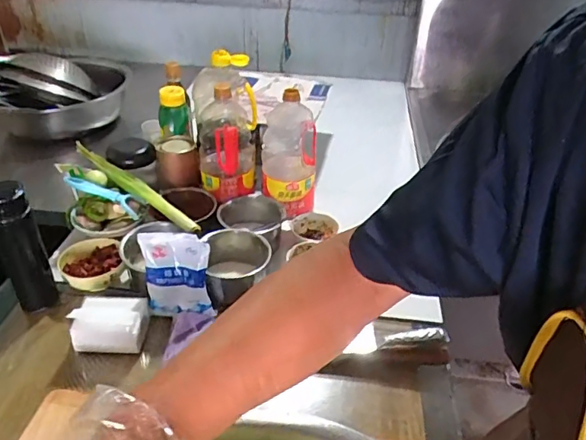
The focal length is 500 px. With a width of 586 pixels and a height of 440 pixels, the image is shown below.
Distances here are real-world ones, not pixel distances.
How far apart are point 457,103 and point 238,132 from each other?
93.9 centimetres

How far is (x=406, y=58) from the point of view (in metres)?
1.70

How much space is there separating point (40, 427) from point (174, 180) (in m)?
0.55

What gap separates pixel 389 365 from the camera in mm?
762

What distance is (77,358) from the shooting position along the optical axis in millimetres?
765

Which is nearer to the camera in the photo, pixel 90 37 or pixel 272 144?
pixel 272 144

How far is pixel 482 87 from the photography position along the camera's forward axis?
1645mm

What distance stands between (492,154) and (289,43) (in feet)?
4.83

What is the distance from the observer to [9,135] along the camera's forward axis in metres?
1.18

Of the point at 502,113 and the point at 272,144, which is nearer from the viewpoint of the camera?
the point at 502,113

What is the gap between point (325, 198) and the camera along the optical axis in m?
1.73

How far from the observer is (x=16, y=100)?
1163mm

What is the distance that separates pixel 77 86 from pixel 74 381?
79.5 centimetres

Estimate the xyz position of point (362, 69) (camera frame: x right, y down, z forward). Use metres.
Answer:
(0.227, -0.489, 1.635)

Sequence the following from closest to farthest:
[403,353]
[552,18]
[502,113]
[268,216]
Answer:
1. [502,113]
2. [403,353]
3. [268,216]
4. [552,18]

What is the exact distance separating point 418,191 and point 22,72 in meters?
1.15

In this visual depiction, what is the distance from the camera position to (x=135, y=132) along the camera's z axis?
139.5 centimetres

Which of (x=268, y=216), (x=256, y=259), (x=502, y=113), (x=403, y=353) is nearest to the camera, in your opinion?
(x=502, y=113)

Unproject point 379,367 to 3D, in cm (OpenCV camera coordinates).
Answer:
(13.0, 22.2, 75.6)

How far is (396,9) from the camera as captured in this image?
1583 millimetres

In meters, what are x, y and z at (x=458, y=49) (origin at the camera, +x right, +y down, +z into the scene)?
(0.519, -0.534, 1.576)

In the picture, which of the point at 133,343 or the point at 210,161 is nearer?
the point at 133,343

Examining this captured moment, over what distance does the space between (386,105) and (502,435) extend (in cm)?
136.8
